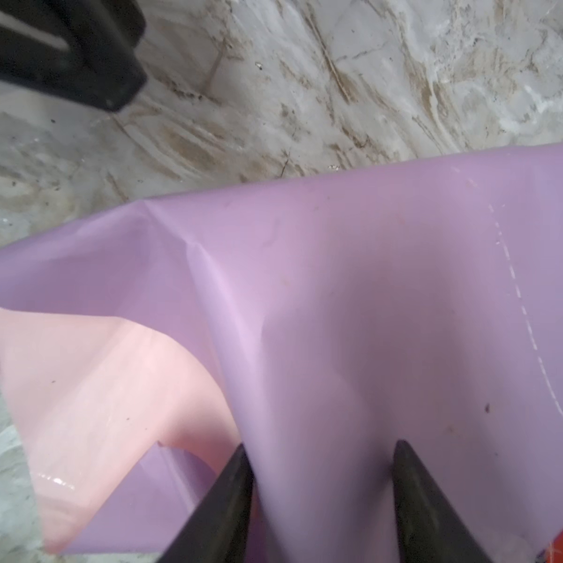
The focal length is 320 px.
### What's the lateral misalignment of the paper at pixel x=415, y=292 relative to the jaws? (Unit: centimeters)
Right 3.0cm.

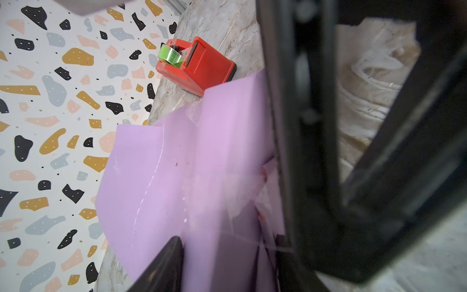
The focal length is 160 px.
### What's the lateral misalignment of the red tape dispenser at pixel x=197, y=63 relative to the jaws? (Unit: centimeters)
Left 4.0cm.

